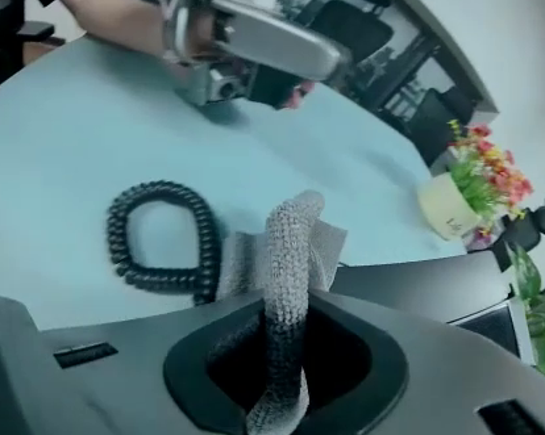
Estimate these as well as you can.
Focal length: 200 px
Camera distance of the surface at column 212, row 114? [centimeters] Answer: About 20.9cm
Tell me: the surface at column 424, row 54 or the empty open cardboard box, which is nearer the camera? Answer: Not in frame
So how far away from us is the cloth in this picture? [centimeters] Answer: About 8.5cm
distance camera the surface at column 374, row 221
[centimeters] Answer: About 24.2cm
